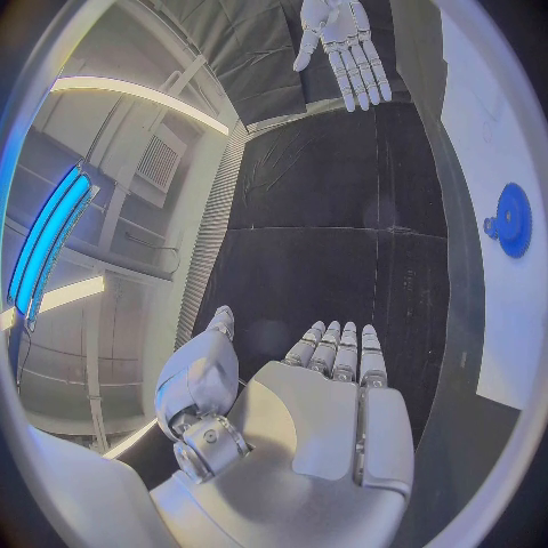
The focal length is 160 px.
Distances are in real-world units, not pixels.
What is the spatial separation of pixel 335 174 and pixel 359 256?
406 mm

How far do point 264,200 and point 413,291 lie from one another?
93.5cm

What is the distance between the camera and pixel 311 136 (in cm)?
90.5

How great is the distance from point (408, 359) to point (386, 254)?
1.099ft

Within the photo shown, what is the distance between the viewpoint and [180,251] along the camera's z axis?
1.43 m

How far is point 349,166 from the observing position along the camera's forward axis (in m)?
0.71

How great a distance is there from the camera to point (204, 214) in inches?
56.78

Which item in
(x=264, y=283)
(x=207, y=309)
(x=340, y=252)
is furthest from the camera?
(x=207, y=309)

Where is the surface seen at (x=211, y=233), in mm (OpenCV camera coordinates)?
(-580, -296, 1286)

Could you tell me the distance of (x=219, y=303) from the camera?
3.413 feet

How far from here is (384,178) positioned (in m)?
0.59

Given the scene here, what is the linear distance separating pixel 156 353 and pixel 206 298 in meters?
0.85

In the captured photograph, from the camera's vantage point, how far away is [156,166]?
1351 millimetres

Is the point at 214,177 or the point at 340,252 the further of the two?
the point at 214,177

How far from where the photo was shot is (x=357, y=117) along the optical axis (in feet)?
2.35

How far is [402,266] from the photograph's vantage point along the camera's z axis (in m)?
0.49

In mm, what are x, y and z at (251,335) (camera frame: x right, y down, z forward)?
(-143, 267, 834)

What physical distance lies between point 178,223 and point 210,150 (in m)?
0.85

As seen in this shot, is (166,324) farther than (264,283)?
Yes

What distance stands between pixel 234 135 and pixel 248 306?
167.6 centimetres

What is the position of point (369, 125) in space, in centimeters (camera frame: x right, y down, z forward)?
(54.6, -71.4, 66.4)

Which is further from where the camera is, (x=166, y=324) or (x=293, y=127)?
(x=166, y=324)

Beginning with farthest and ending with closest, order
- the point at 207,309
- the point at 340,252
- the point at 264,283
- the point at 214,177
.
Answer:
1. the point at 214,177
2. the point at 207,309
3. the point at 264,283
4. the point at 340,252
